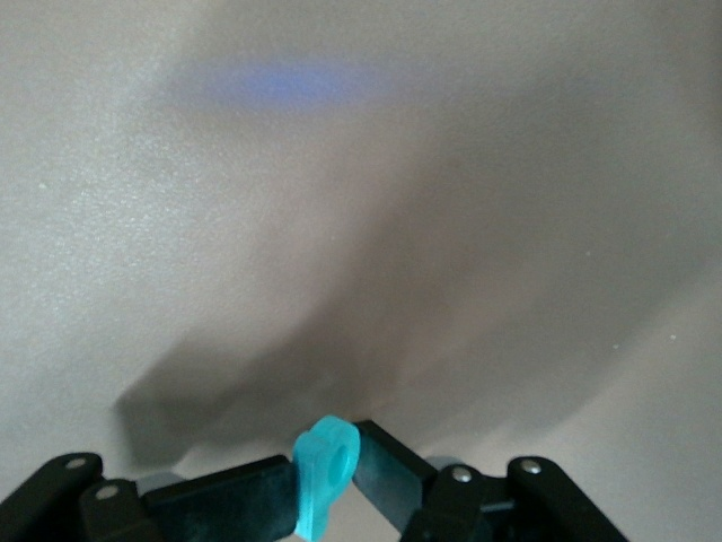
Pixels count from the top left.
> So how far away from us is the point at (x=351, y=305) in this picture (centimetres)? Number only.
13.2
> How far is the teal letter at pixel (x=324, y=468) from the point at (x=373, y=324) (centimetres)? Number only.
4.3
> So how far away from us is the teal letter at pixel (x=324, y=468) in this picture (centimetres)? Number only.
12.2
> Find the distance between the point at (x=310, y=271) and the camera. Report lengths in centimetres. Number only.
12.7
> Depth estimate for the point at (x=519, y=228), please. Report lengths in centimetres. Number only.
13.1
